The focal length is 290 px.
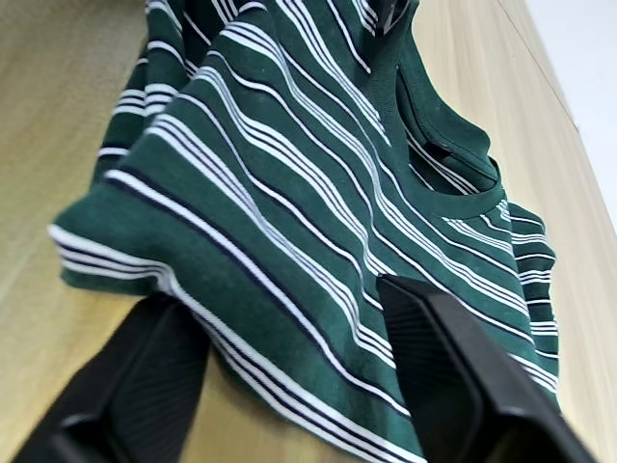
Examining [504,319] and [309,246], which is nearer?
[309,246]

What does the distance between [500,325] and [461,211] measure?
0.078 m

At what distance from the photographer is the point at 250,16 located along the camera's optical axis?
110 millimetres

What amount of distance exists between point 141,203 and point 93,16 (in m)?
0.098

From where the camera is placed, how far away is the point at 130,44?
112mm

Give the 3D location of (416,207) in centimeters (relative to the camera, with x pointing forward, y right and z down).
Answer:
(18.0, 6.7, -2.6)

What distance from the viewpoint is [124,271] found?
0.225 ft

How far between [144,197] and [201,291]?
0.025m

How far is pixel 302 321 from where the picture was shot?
0.088 m

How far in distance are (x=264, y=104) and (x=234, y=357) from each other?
3.66 inches

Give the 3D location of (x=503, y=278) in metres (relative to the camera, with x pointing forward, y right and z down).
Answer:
(0.193, 0.129, 0.018)

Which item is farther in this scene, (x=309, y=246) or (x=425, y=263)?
(x=425, y=263)

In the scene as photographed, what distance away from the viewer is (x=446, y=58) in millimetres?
285

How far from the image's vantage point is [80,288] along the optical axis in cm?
8.1

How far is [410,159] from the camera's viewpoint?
0.651 ft

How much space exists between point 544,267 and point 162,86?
273 mm

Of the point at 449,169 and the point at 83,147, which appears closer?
the point at 83,147

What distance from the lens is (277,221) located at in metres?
0.107

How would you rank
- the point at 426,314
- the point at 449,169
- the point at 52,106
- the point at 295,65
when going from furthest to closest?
the point at 449,169 → the point at 295,65 → the point at 52,106 → the point at 426,314

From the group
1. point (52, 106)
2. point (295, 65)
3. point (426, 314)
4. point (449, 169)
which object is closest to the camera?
point (426, 314)

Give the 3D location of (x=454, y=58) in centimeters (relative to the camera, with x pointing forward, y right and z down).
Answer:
(29.7, 14.9, -19.5)

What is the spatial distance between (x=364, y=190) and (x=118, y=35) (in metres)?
0.118

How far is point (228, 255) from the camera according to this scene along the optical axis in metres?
0.080
